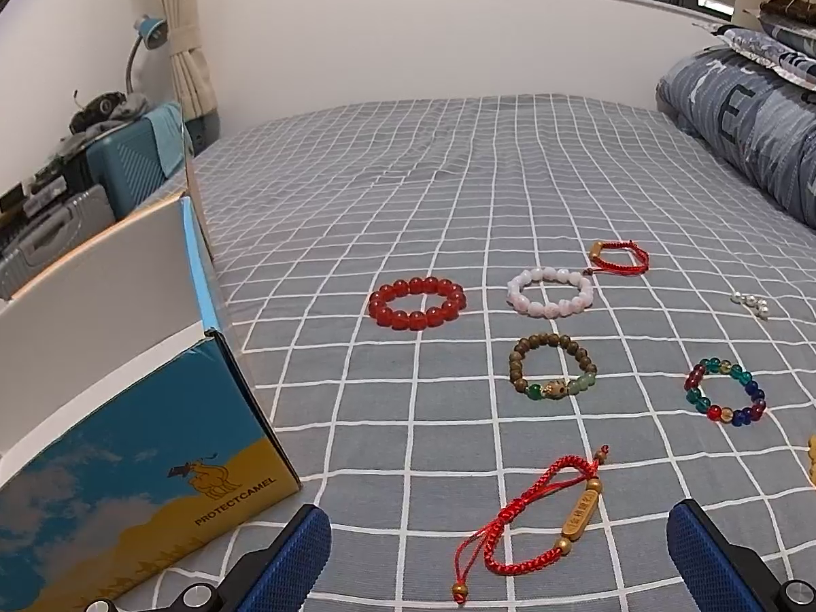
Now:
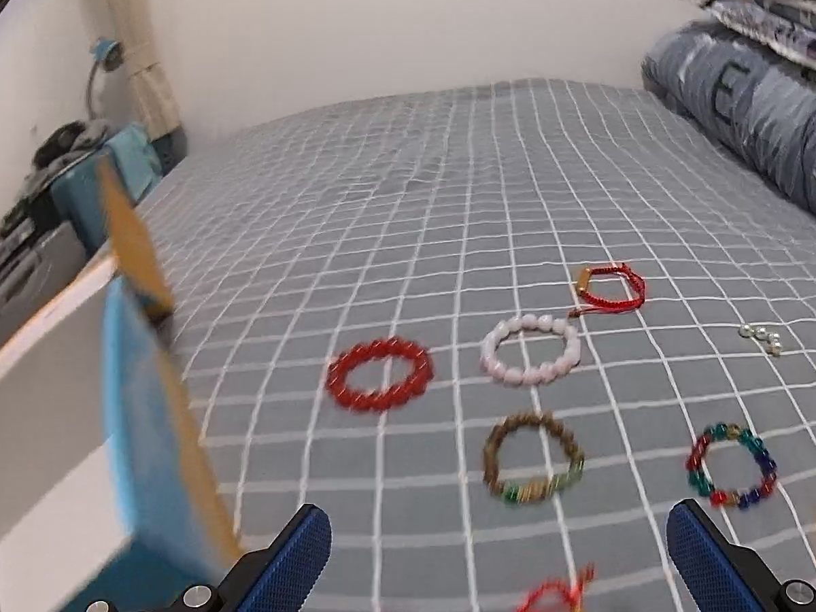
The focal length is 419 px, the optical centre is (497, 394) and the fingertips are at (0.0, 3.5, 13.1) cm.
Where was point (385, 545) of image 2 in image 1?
[418, 425]
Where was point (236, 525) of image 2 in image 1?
[272, 413]
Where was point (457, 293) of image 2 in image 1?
[485, 252]
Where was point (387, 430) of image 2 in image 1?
[423, 343]
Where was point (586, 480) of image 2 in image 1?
[599, 385]
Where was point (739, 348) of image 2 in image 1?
[731, 309]
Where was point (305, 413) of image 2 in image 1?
[347, 330]
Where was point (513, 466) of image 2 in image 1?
[535, 373]
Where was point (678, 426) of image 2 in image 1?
[677, 357]
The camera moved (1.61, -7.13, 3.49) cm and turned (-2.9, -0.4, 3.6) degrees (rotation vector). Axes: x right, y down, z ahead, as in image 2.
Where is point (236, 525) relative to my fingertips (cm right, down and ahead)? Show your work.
Match in image 1: (272, 413)
Lens distortion: too large to triangulate
Depth ≈ 21.6 cm
Right of the camera ≈ -16.3 cm
Down from the camera ≈ 8.2 cm
Offset = (right, down, depth) - fingertips = (-16.3, 8.2, 21.6) - (0.0, 3.5, 13.1) = (-16.3, 4.7, 8.5) cm
Would closing now pinch that exact spot? no
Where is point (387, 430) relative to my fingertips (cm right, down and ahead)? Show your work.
Match in image 1: (423, 343)
Lens distortion: small
Without the rotation = (423, 343) rotated by (2.9, 0.4, -3.6) degrees = (422, 326)
Parallax in y = 326 - 430 = -104 px
Pixels from centre = 326 - 394 = -68 px
Depth = (focal length · move down - pixels from centre · move ahead) / parallax = (419 · (-7.13) - (-68) · 3.49) / (-104) = (-2987.47 - (-237.32)) / (-104) = -2750.15 / (-104) = 26.4 cm
Right of the camera ≈ -7.1 cm
Down from the camera ≈ 2.3 cm
Offset = (right, down, depth) - fingertips = (-7.1, 2.3, 26.4) - (0.0, 3.5, 13.1) = (-7.1, -1.2, 13.3) cm
Would closing now pinch that exact spot? no
